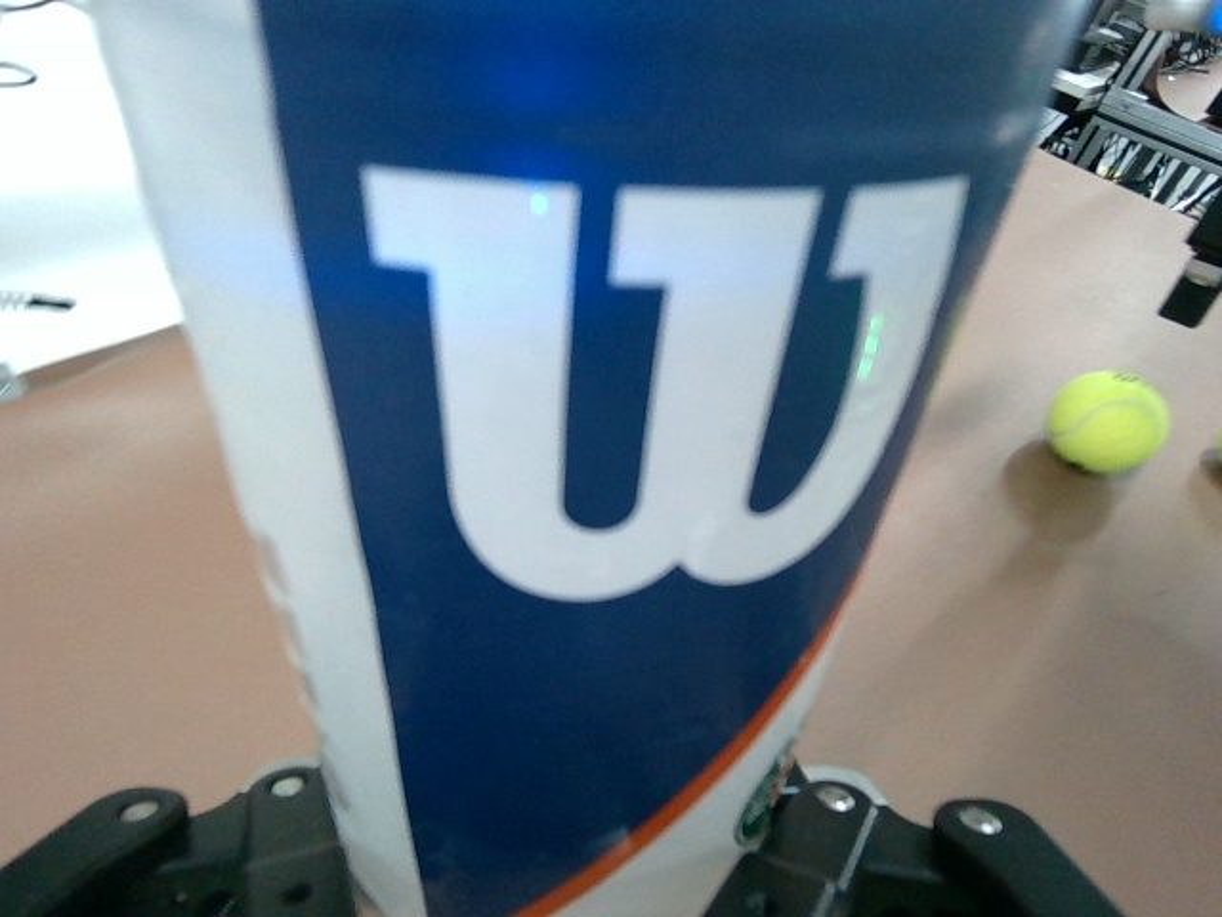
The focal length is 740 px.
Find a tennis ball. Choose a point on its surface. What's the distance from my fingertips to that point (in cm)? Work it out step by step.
Where the fingertips would meet: pixel (570, 746), depth ≈ 16.4 cm
Tennis ball: pixel (1110, 421), depth ≈ 45.6 cm
Forward = object depth − fingertip depth = 45.6 − 16.4 = 29.2 cm
Right of the fingertips ≈ 31.7 cm
Down from the fingertips ≈ -9.1 cm
Straight-line distance = √(forward² + right² + down²) = √(29.2² + 31.7² + (-9.1)²) = 44.0 cm
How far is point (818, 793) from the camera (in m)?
0.113
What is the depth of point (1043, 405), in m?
0.537
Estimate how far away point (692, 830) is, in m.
0.082
